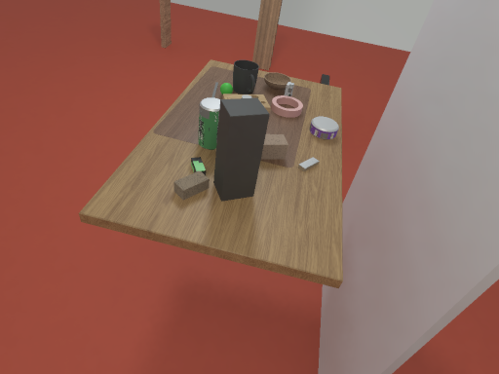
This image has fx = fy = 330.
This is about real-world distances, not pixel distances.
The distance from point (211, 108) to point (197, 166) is 0.15 meters.
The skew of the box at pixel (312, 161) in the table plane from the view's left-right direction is 42°.
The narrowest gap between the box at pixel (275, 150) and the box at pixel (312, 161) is 0.04 meters.
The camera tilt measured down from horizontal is 41°.
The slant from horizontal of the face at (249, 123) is 90°.
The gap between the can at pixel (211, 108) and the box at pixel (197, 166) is 0.06 meters.
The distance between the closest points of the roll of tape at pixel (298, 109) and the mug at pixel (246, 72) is 0.07 meters.
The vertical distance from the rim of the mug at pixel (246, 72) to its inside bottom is 0.09 meters.
